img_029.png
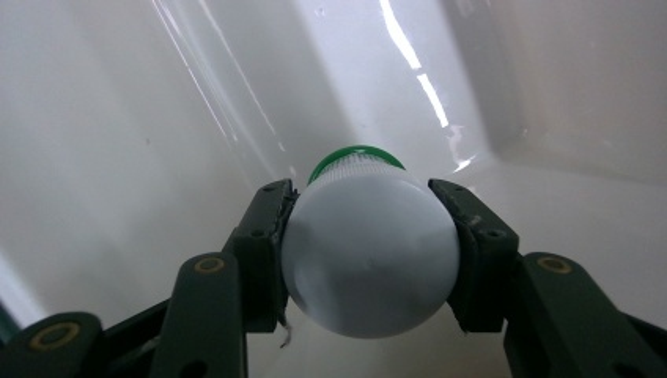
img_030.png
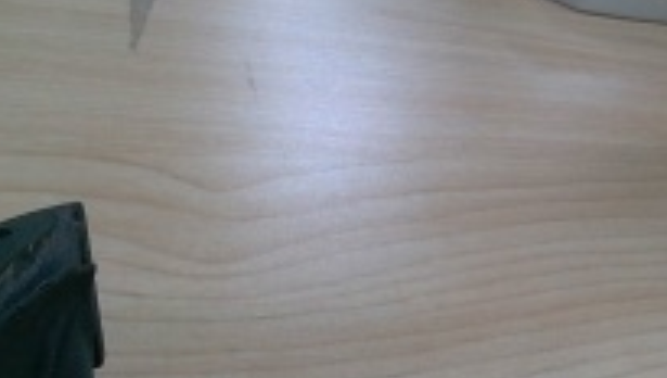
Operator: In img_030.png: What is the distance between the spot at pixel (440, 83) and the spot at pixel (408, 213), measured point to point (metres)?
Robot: The distance separating the spot at pixel (440, 83) and the spot at pixel (408, 213) is roughly 0.080 meters.
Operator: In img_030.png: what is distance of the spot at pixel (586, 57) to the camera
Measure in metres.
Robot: From the lens, the spot at pixel (586, 57) is about 0.310 meters away.
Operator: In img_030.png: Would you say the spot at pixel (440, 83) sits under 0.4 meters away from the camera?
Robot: Yep
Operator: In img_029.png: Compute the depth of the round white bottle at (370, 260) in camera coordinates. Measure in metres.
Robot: The distance between the lens and the round white bottle at (370, 260) is 0.077 meters.
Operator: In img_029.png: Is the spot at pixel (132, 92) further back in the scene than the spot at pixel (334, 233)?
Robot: Yep
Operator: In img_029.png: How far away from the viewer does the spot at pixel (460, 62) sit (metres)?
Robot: The estimated depth of the spot at pixel (460, 62) from the camera is 0.171 meters.
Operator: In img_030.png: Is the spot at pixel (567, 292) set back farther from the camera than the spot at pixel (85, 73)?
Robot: Nope
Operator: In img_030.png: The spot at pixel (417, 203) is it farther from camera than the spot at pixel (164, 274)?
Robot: Yep
